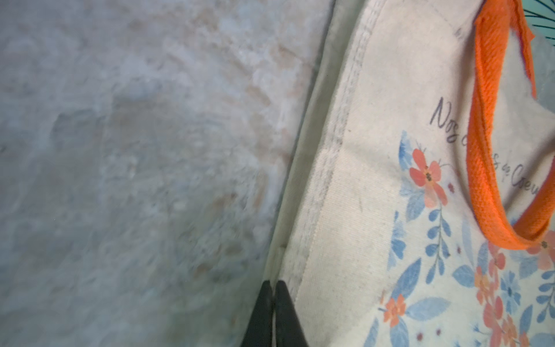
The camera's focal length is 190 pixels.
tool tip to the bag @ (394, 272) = 80 mm.
